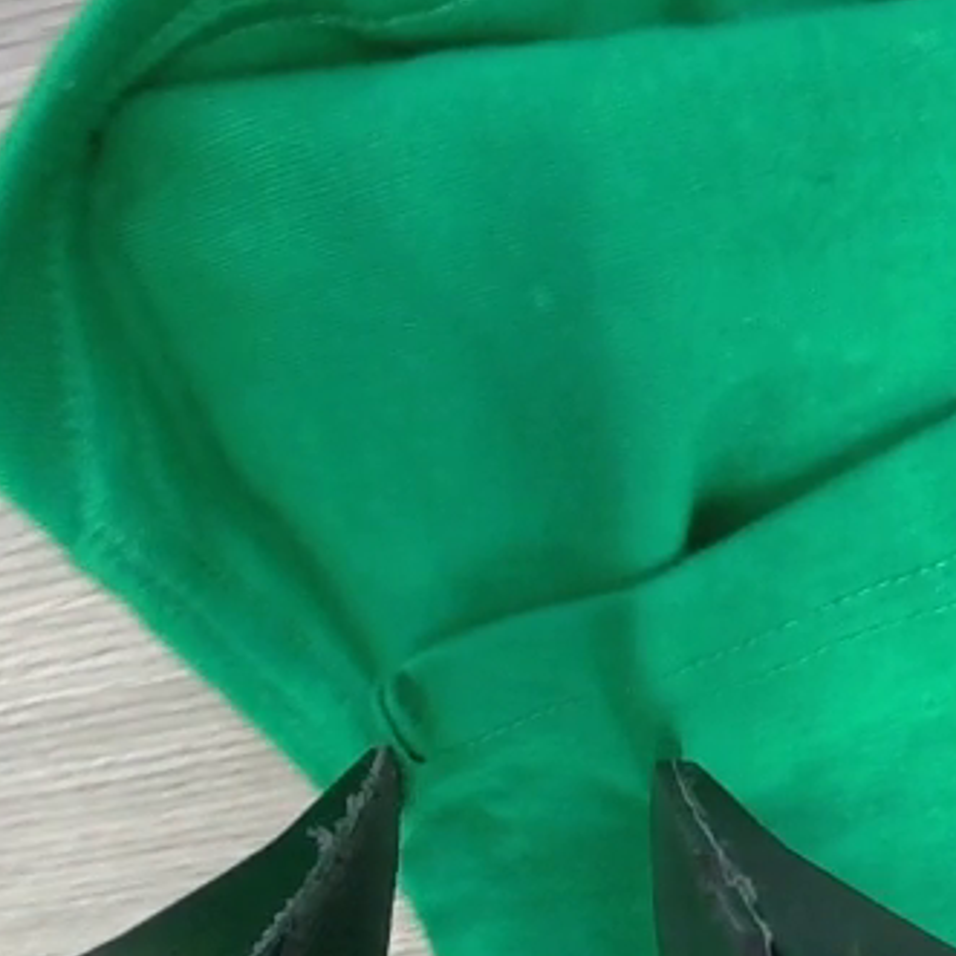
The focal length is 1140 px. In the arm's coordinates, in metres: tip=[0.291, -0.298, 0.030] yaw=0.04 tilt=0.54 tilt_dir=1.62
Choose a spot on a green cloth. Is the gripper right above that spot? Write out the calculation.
Green cloth: at (873, 394)
Going straight down, the gripper lands at: (532, 769)
Error right in the picture ≈ 0.039 m
Error up in the picture ≈ 0.051 m
Picture right, in the arm's axes = (cos(yaw), sin(yaw)) = (cos(0.04), sin(0.04)) = (0.999, 0.040)
Picture up, in the arm's axes = (-sin(yaw), cos(yaw)) = (-0.040, 0.999)
Move = error right × picture right + error up × picture up = 0.039 × (0.999, 0.040) + 0.051 × (-0.040, 0.999) = (0.037, 0.053) m
Goal = tip + move = (0.291, -0.298) + (0.037, 0.053) = (0.328, -0.245) m
Length of the move = √(0.037² + 0.053²) = 0.065 m
Lined up (within 0.02 m)? 0.065 ≥ 0.02, so no
